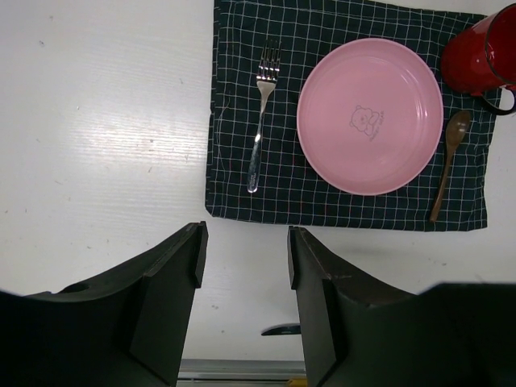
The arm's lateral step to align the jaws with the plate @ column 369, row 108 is 15.5 cm right.
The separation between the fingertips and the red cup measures 38.3 cm.
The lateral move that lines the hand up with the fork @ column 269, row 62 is 1.8 cm right.
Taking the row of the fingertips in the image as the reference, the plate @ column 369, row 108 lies above it.
